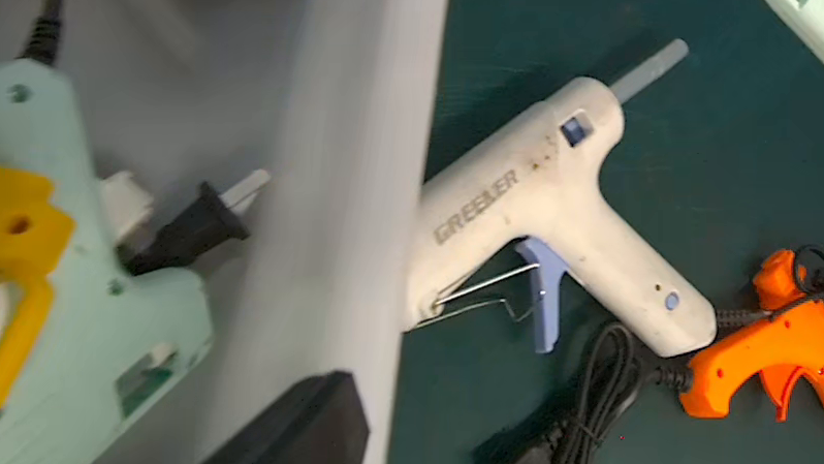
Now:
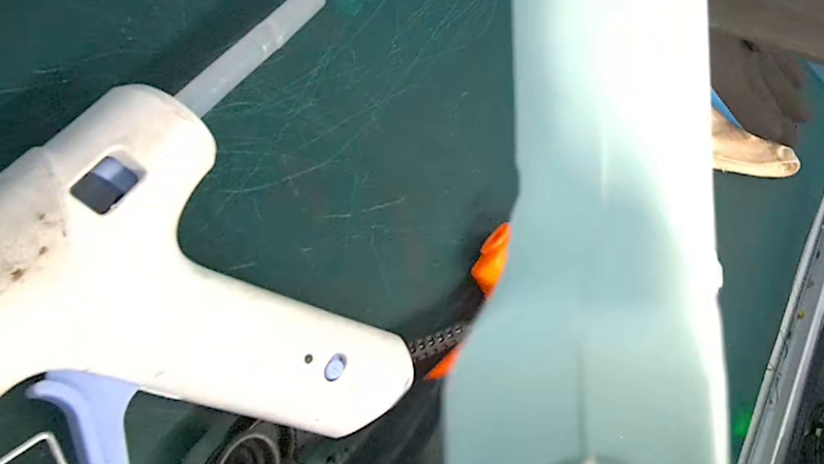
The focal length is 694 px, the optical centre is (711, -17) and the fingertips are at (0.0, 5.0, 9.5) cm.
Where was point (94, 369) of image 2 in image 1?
[550, 244]
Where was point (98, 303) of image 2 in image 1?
[563, 200]
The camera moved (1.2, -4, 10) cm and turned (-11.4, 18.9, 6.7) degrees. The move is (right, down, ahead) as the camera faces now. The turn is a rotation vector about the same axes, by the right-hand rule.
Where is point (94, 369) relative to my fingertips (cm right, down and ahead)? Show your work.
In image 1: (550, 244)
Lens distortion: small
Without the rotation = (550, 244) rotated by (11.4, -18.9, -6.7) degrees = (325, 150)
Disparity in x = 325 - 94 = 231 px
Pixels from centre = 325 - 711 = -386 px
Depth = (focal length · move right - pixels from centre · move ahead) / disparity = (694 · 1.2 - (-386) · 10) / 231 = (832.8 - (-3860)) / 231 = 4692.8 / 231 = 20.3 cm
Right of the camera ≈ -18.1 cm
Down from the camera ≈ 10.5 cm
Offset = (right, down, depth) - fingertips = (-18.1, 10.5, 20.3) - (0.0, 5.0, 9.5) = (-18.1, 5.5, 10.8) cm
Would closing now pinch that exact spot? no
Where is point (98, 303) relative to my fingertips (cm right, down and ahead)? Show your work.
In image 1: (563, 200)
Lens distortion: small
Without the rotation = (563, 200) rotated by (11.4, -18.9, -6.7) degrees = (331, 104)
Disparity in x = 331 - 98 = 233 px
Pixels from centre = 331 - 711 = -380 px
Depth = (focal length · move right - pixels from centre · move ahead) / disparity = (694 · 1.2 - (-380) · 10) / 233 = (832.8 - (-3800)) / 233 = 4632.8 / 233 = 19.9 cm
Right of the camera ≈ -17.6 cm
Down from the camera ≈ 8.5 cm
Offset = (right, down, depth) - fingertips = (-17.6, 8.5, 19.9) - (0.0, 5.0, 9.5) = (-17.6, 3.5, 10.4) cm
Would closing now pinch that exact spot? no
